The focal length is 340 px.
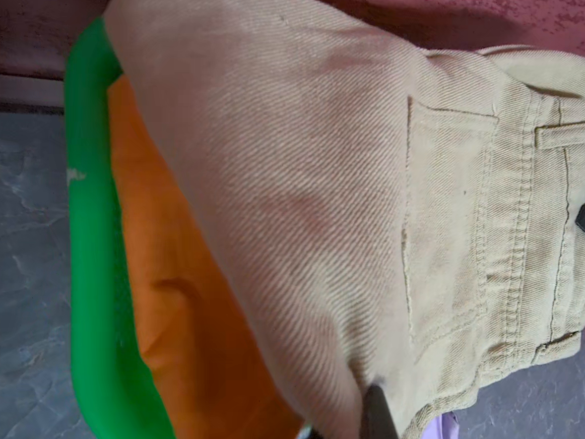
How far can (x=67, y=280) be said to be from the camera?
10.80 inches

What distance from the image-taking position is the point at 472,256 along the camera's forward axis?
0.664ft

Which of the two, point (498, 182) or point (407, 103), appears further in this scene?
point (498, 182)

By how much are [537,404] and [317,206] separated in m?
0.56

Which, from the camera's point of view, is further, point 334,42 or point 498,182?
point 498,182

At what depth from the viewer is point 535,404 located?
44.9cm

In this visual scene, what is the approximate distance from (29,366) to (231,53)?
9.64 inches

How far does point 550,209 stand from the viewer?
222mm

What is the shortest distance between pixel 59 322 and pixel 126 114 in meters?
0.15

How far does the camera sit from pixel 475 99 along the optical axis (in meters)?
0.18

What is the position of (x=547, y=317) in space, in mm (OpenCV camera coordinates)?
(193, 70, 228)

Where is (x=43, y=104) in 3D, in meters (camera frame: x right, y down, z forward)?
(-0.191, -0.086, 0.304)

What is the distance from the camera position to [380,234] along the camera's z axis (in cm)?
10.4

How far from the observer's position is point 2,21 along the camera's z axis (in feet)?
0.84

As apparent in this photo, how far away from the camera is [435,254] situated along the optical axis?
182 mm

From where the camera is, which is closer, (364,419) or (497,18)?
(364,419)

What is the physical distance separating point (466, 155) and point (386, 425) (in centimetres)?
16.3
